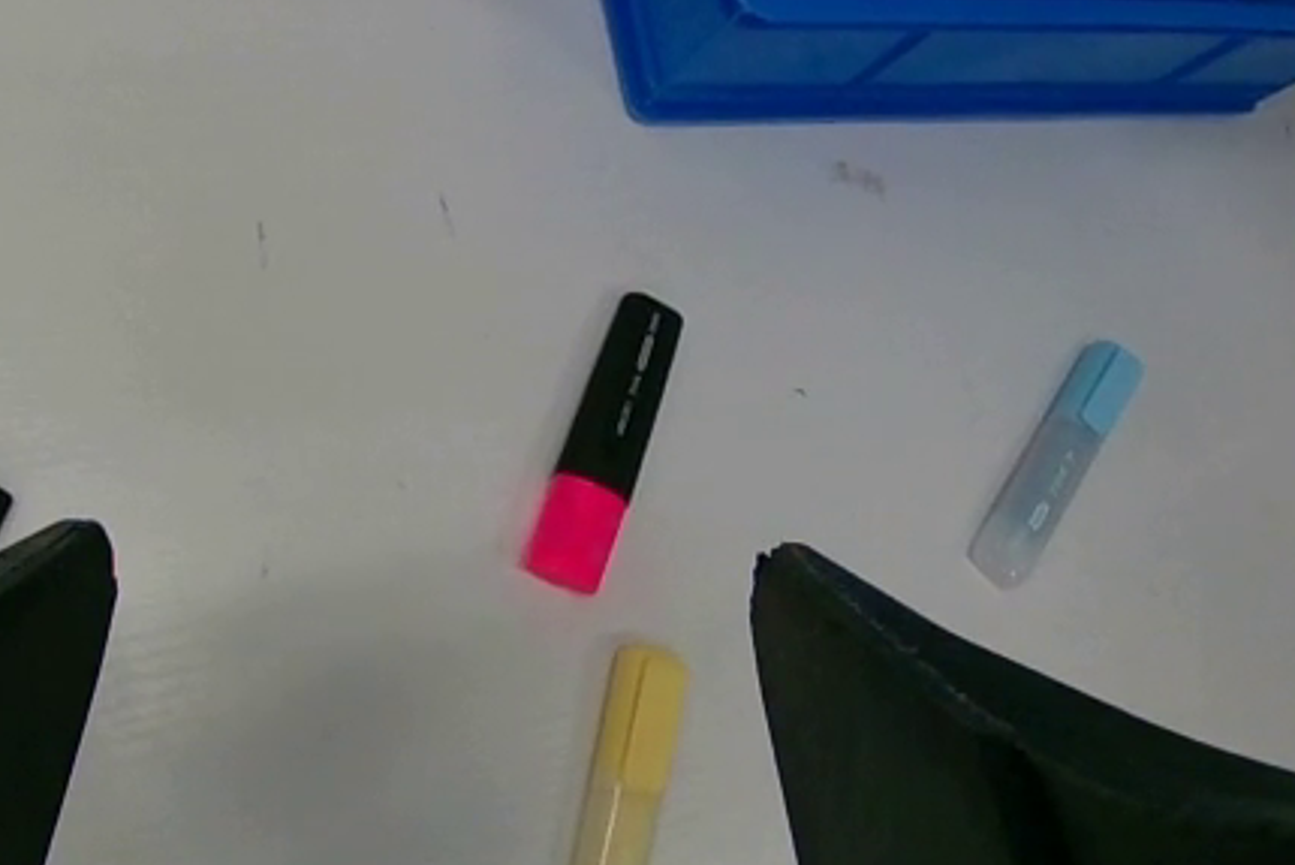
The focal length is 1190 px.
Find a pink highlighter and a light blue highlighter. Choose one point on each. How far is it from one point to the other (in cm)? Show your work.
Pink highlighter: pixel (597, 474), depth: about 38.4 cm
Light blue highlighter: pixel (1010, 537), depth: about 44.3 cm
Gap in the image plane: about 16.4 cm
Depth gap = 44.3 - 38.4 = 5.9 cm
Total distance = sqrt(gap in the image plane^2 + depth gap^2) = sqrt(16.4^2 + 5.9^2) = 17.4 cm
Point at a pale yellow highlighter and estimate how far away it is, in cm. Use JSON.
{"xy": [649, 679], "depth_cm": 37.6}
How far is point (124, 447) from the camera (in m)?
0.349
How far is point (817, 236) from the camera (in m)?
0.453
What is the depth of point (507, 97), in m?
0.419
